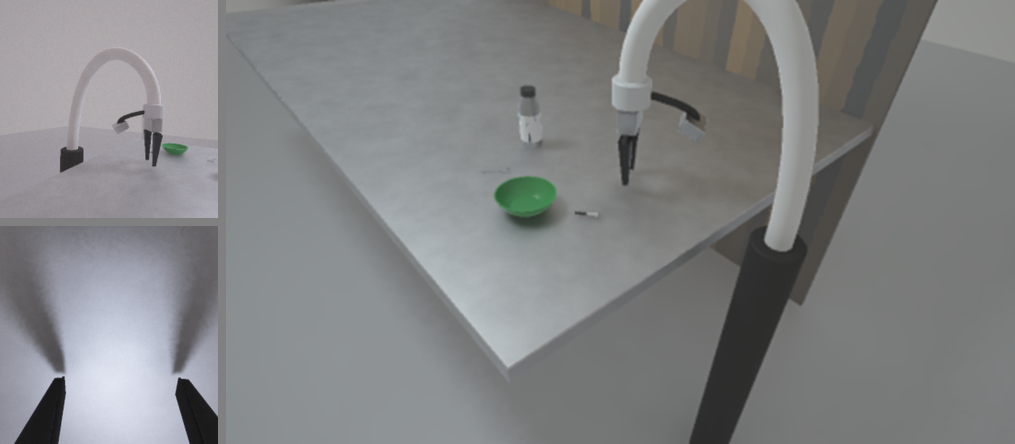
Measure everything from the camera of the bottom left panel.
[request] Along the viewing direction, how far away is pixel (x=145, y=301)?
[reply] 128mm.
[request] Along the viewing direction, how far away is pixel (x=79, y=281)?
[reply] 122mm.
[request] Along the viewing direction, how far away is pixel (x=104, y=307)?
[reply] 129mm.
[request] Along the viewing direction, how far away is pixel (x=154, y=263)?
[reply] 119mm.
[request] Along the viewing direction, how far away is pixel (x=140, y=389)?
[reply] 156mm.
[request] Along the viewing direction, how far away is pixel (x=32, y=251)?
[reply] 115mm.
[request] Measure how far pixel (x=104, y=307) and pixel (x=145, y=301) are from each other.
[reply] 18mm.
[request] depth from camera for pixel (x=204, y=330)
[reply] 137mm.
